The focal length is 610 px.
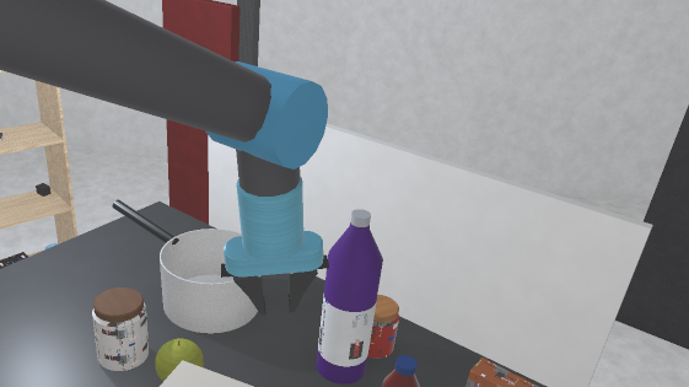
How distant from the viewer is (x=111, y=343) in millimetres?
962

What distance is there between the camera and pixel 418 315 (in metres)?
1.46

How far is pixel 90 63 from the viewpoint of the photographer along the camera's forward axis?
0.34m

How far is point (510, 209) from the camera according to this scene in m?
1.25

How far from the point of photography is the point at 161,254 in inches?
44.62

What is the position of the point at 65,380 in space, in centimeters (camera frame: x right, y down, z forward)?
(-46.6, 31.3, 96.3)

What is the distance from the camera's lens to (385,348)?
1095mm

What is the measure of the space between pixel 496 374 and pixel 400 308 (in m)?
0.63

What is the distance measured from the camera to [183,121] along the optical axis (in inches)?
17.48

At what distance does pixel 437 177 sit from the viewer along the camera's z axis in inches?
51.69

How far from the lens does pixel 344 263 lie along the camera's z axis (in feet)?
3.09

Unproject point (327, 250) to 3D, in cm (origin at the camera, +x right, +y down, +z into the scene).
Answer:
(-4.5, 14.6, 155.3)

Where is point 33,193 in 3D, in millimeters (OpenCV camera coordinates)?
(-1344, -1, 2503)
